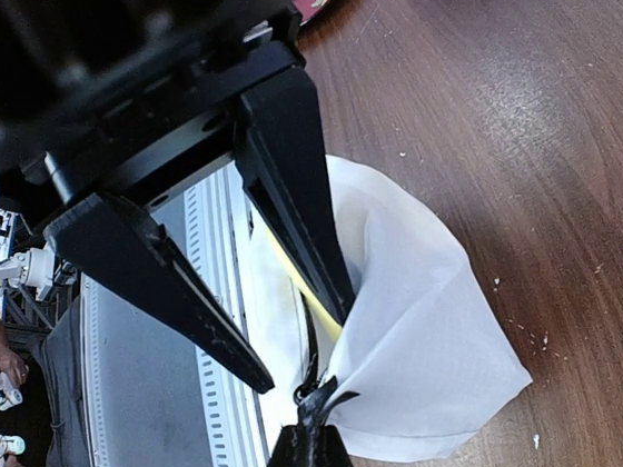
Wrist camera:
Work out how far the pouch at pixel 421,353 is from the sponge at pixel 310,297.
Roughly 39 millimeters.
For this image, is pixel 517,189 less than 300 millimeters away from the camera? Yes or no?
Yes.
What's the z-distance of pixel 145,172 from the camera?
Roughly 92 millimeters.
which is nearer, the sponge at pixel 310,297 or pixel 542,334
The sponge at pixel 310,297.
